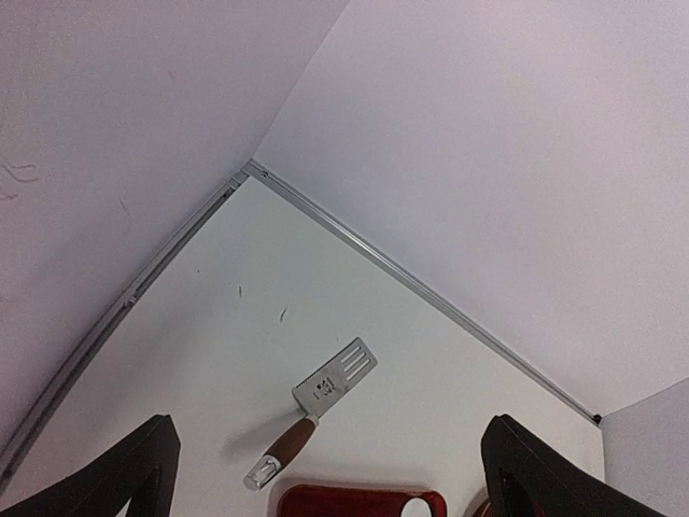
Input: Of the two, point 355,124 and point 252,340, which is closest to the camera? Tell me briefly.
Output: Point 252,340, it seems.
Input: Let me know the depth of point 124,47. Answer in a sentence.
Output: Point 124,47 sits about 131mm away.
Input: Distance of point 179,73 from the lens? Tell me briefly.
Output: Around 197mm.
Input: Estimate the true distance between point 124,47 and point 247,81. Tell me briefly.
Output: ~200mm
Input: What's the depth of point 266,257 in this frame? Tell me briefly.
Output: 506mm from the camera.
Input: Estimate the distance that separates point 179,73 and point 40,200. Tell me briefly.
Output: Around 114mm, point to point.
Input: Could you check if point 247,81 is closer to the camera than 500mm?
Output: yes
